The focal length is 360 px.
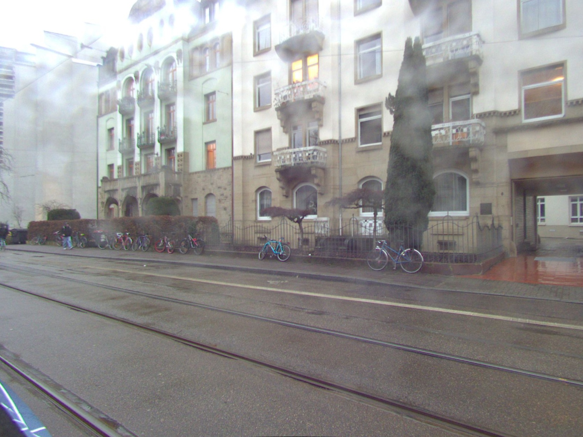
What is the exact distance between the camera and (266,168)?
22.8 meters

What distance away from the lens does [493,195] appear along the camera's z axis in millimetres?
14603

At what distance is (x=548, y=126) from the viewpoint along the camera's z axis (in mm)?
13541

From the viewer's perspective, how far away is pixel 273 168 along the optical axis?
22.5m

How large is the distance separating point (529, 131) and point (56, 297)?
16.3m

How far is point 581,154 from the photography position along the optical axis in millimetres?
13638

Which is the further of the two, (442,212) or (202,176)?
(202,176)

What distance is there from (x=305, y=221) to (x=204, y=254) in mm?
6061

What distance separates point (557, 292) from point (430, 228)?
3.47 meters

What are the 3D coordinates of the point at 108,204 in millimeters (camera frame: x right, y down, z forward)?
(-15934, -1229, 31915)

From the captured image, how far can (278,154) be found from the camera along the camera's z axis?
66.8 feet

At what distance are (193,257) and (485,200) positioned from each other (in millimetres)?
12972

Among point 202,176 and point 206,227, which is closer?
point 206,227

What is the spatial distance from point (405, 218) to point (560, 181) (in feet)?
33.2

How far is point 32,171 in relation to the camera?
56.2 m

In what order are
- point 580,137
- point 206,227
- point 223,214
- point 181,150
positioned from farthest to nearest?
1. point 181,150
2. point 223,214
3. point 206,227
4. point 580,137

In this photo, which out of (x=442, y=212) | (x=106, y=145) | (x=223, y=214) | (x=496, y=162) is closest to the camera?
(x=496, y=162)

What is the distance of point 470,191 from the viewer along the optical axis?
15122 millimetres

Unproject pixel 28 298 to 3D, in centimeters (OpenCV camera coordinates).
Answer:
(-545, 162, 764)

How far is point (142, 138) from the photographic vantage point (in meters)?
30.6

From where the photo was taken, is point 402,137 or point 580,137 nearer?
point 402,137

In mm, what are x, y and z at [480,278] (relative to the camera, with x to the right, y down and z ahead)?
(5139, 1588, 9798)

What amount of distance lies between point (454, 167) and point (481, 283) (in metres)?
7.89
